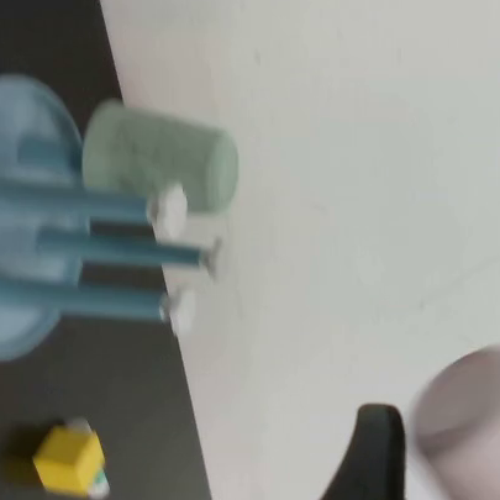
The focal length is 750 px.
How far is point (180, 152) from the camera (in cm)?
52.5
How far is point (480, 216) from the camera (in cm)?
69.8
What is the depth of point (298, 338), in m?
0.856
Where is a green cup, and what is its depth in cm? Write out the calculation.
Position in the image: (140, 151)
Edges: (85, 140), (237, 175)
Span in pixels = √((237 - 85)² + (175 - 140)²) = 156 px
Real span ≈ 11.0 cm
Distance from the camera = focal length · real span / span in pixels = 750 · 11.0 / 156 = 52.9 cm
